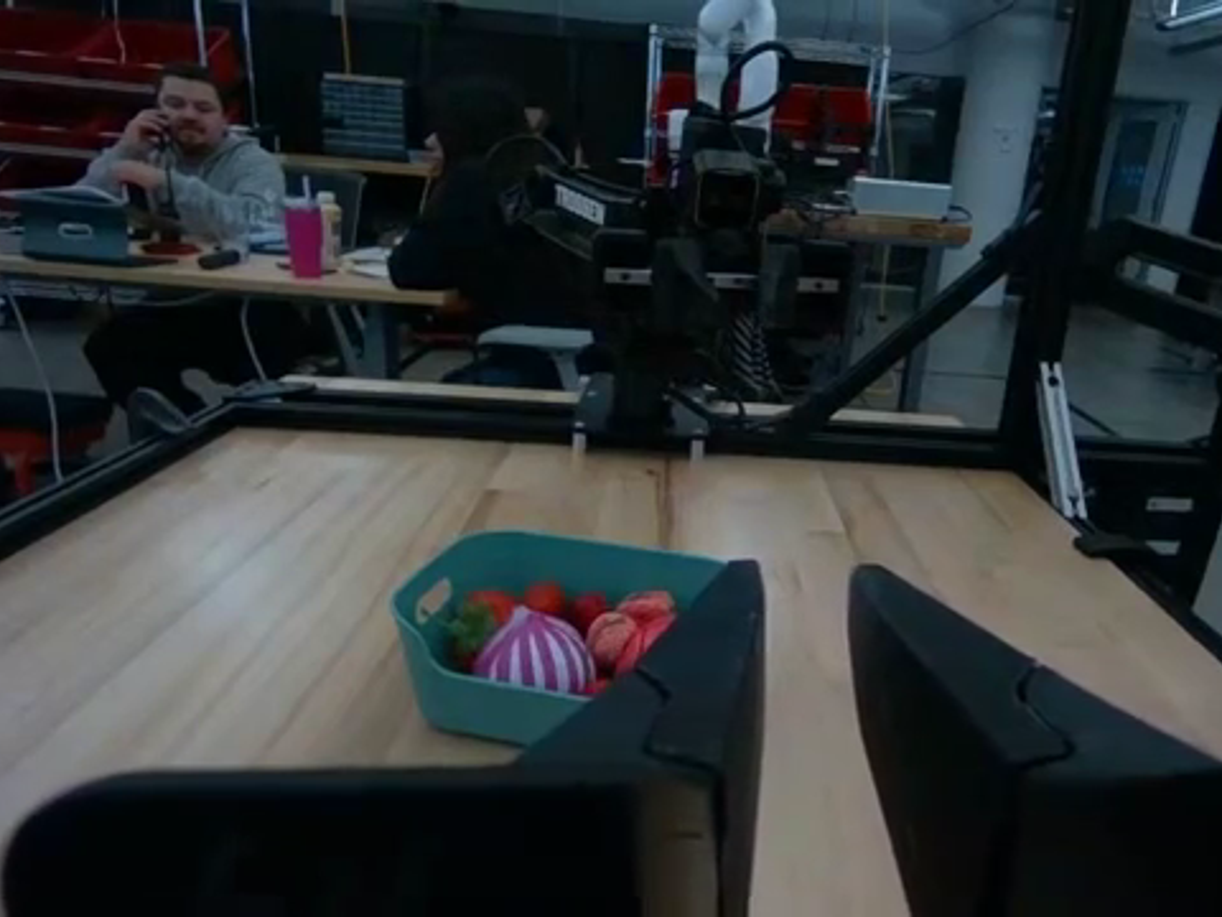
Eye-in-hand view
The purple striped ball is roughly 4.6 cm across.
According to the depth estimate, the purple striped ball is 36.7 cm from the camera.
